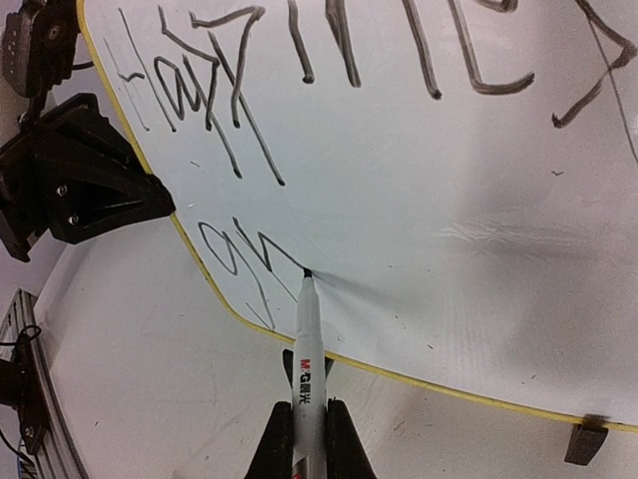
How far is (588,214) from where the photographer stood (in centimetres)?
6.3

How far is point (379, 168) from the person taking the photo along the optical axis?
3.50 inches

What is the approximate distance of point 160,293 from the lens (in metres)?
0.301

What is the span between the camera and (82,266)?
40.9cm

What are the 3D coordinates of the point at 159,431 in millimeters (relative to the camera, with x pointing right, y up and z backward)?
(-122, -154, -231)

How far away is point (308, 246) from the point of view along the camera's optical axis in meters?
0.128

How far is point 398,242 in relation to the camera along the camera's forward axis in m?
0.103

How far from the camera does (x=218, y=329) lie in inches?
9.88

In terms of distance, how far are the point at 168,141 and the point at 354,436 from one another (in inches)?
4.99

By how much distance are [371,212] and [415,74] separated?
0.044m

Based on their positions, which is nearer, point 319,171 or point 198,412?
point 319,171

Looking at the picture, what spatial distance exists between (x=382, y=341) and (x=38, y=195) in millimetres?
193

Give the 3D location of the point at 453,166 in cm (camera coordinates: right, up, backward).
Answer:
(3.4, 1.8, -7.7)

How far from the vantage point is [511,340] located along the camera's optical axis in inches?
4.02

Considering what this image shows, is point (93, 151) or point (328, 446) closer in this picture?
point (328, 446)

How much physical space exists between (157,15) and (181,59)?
0.74 inches

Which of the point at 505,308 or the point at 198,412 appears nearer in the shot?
the point at 505,308

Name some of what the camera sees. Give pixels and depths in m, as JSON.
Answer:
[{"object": "white marker", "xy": [307, 338], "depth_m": 0.109}]
